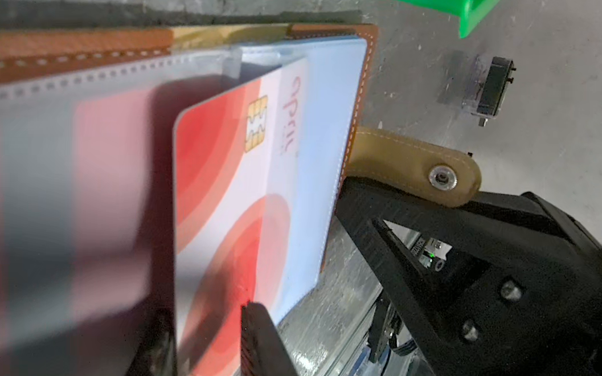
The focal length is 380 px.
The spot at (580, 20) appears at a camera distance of 23 inches.
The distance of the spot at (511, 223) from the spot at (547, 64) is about 21 inches.
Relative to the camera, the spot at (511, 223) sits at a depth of 7 inches.
